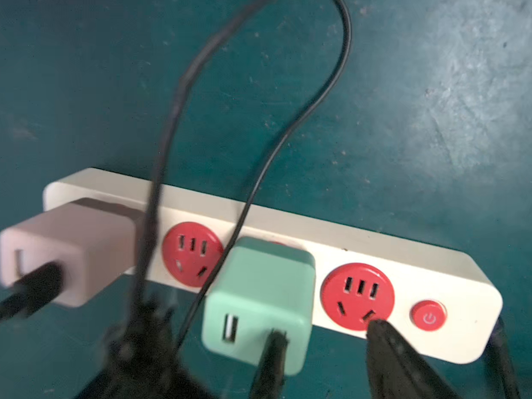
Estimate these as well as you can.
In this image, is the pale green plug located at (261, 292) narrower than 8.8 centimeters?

Yes

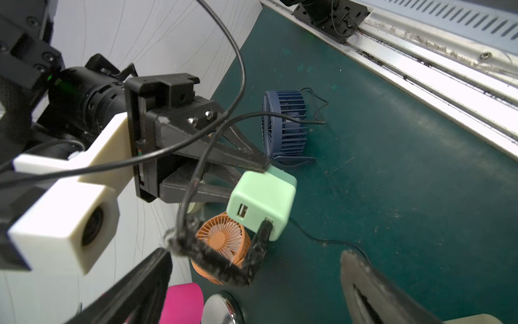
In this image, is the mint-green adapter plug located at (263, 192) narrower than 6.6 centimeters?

Yes

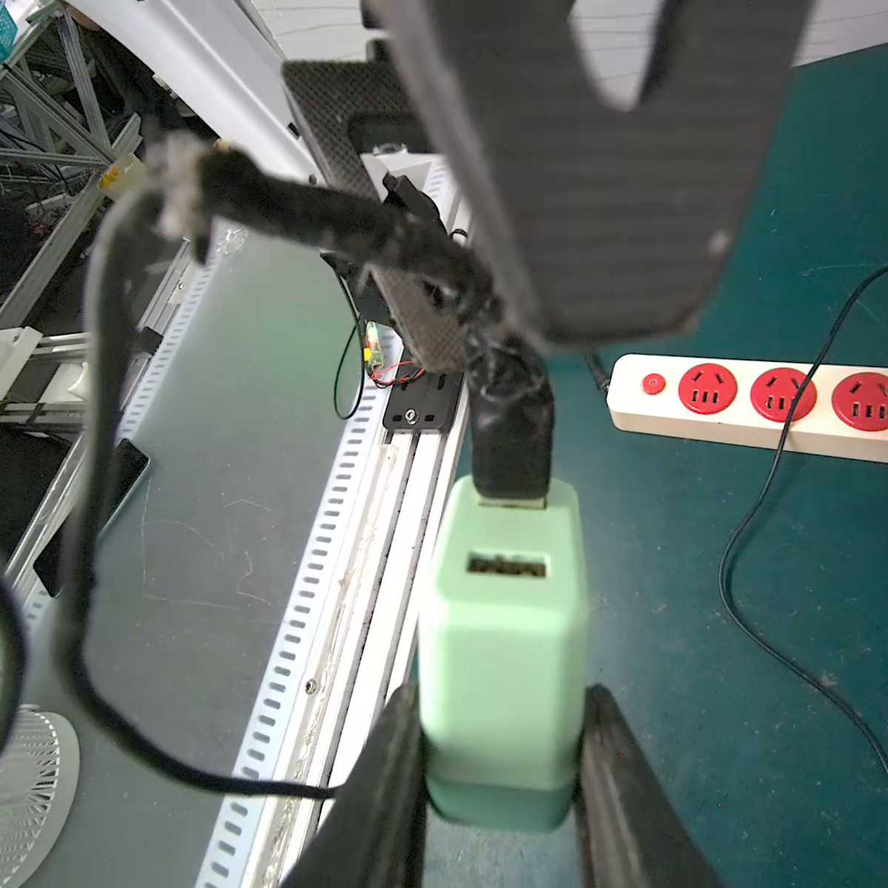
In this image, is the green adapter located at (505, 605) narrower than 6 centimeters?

Yes

